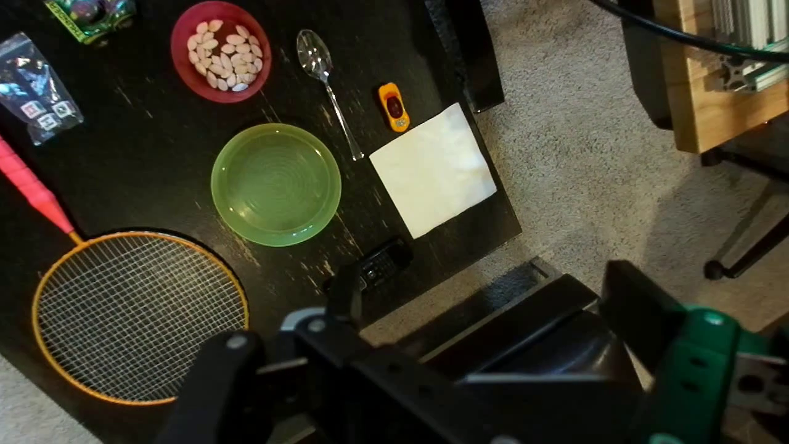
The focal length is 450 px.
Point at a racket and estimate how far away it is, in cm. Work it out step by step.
Location: (142, 315)
Opposite edges: (51, 365), (124, 231)
Size in pixels = sqrt((124 - 51)^2 + (365 - 231)^2) = 153 px
Physical size ≈ 24.0 cm
Distance = focal length * physical size / size in pixels = 450 * 24.0 / 153 = 70.6 cm
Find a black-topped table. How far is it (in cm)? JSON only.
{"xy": [153, 166], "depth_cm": 64.3}
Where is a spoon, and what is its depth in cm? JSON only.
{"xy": [327, 86], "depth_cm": 65.8}
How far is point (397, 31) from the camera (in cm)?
65.9
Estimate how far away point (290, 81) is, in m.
0.65
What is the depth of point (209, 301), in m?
0.72
